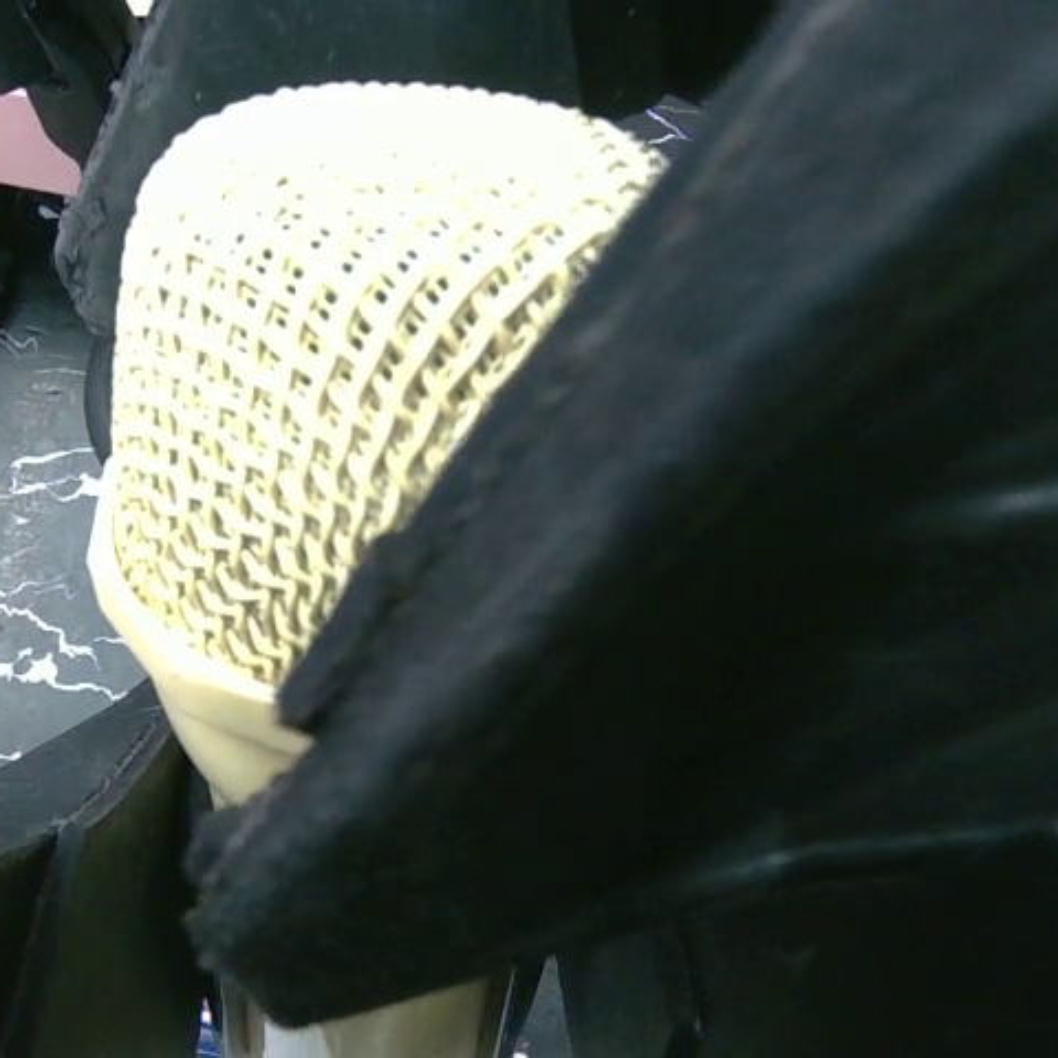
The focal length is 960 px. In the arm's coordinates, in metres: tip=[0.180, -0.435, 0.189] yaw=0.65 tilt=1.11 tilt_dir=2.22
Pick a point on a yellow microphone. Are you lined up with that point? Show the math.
Yellow microphone: pixel (371, 230)
Going straight down, the gripper lands at: (381, 651)
Gap right in the image ≈ 0.001 m
Gap up in the image ≈ 0.015 m
Image right, in the arm's axes = (cos(yaw), sin(yaw)) = (cos(0.65), sin(0.65)) = (0.796, 0.605)
Image up, in the arm's axes = (-sin(yaw), cos(yaw)) = (-0.605, 0.796)
Move = gap right × image right + gap up × image up = 0.001 × (0.796, 0.605) + 0.015 × (-0.605, 0.796) = (-0.008, 0.013) m
Goal = tip + move = (0.180, -0.435) + (-0.008, 0.013) = (0.172, -0.422) m
Length of the move = √((-0.008)² + 0.013²) = 0.015 m
Lined up (within 0.02 m)? 0.015 < 0.02, so yes
